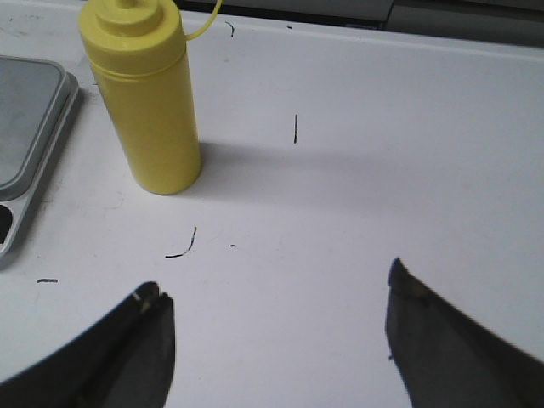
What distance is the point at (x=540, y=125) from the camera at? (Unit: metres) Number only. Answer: 0.455
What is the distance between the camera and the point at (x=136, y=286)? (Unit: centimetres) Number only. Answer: 33.6
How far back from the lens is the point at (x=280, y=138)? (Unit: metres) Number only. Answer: 0.422
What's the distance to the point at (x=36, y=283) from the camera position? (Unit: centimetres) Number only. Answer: 33.1
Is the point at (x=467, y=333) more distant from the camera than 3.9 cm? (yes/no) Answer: yes
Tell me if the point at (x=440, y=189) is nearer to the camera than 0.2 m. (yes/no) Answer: no
